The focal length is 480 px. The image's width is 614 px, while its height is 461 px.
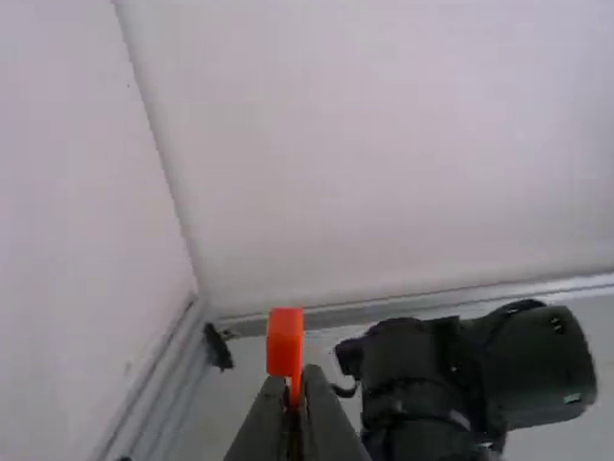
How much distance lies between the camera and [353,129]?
0.858m

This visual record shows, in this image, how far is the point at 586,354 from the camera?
0.254 m

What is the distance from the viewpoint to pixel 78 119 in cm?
65.7

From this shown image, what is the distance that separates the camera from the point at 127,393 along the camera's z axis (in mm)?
679

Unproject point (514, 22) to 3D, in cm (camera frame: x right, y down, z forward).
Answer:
(33.7, -33.8, 77.0)

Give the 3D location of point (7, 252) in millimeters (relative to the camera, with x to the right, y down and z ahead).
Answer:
(-318, 23, 492)

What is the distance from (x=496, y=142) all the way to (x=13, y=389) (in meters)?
0.800

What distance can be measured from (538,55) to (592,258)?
397 mm

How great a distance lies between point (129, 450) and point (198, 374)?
9.73 inches

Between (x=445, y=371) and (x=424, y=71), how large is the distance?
2.142 ft

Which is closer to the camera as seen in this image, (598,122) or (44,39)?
(44,39)

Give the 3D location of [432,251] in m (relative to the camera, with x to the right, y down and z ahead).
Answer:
(0.243, 0.040, 0.933)

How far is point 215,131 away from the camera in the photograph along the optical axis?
88.4 cm

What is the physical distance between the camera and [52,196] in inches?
22.78

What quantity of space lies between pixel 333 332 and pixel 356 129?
1.363ft

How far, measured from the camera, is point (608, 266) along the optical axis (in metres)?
0.912

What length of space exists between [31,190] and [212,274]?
1.604ft

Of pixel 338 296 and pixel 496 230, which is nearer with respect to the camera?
pixel 496 230

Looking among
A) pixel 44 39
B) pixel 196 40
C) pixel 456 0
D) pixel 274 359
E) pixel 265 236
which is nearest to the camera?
pixel 274 359

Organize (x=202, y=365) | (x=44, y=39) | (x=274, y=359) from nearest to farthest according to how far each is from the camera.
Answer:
(x=274, y=359)
(x=44, y=39)
(x=202, y=365)

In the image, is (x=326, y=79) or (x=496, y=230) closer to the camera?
(x=326, y=79)

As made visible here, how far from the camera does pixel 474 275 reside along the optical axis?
94.5 centimetres

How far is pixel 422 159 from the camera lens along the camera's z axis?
0.867m
